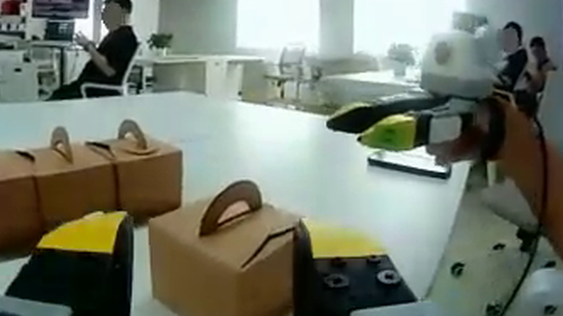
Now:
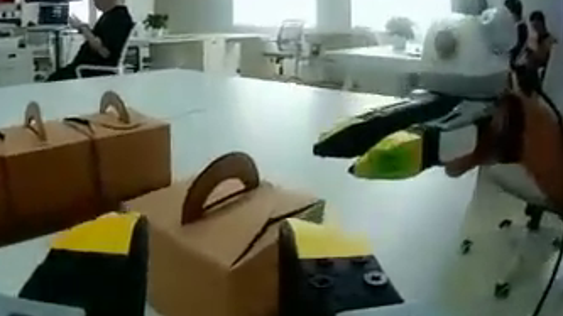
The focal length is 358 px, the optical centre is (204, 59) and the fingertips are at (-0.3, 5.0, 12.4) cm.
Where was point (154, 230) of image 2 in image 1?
[171, 240]
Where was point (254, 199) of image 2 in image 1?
[258, 218]
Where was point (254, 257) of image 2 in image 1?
[258, 263]
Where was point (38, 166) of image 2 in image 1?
[65, 186]
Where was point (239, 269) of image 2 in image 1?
[248, 270]
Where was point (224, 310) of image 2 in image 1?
[232, 307]
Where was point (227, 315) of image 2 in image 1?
[235, 311]
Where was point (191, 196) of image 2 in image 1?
[208, 215]
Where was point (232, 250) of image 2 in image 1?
[241, 256]
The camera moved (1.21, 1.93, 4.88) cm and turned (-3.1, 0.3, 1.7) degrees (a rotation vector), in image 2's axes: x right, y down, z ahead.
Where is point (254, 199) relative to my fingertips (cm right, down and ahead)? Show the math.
In image 1: (258, 218)
Lens distortion: too large to triangulate
Depth: about 21.6 cm
Right of the camera: about 3.2 cm
Down from the camera: about 9.0 cm
From the fingertips = (right, down, depth) - fingertips = (3.2, 9.0, 21.6) - (-0.3, 5.0, 12.4) = (3.5, 4.0, 9.2) cm
Between the fingers? no
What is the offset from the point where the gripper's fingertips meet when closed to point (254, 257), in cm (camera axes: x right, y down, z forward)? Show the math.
In image 1: (258, 263)
Lens distortion: too large to triangulate
Depth: about 16.2 cm
Right of the camera: about 2.6 cm
Down from the camera: about 10.2 cm
From the fingertips = (right, down, depth) - fingertips = (2.6, 10.2, 16.2) - (-0.3, 5.0, 12.4) = (2.9, 5.2, 3.8) cm
Between the fingers? no
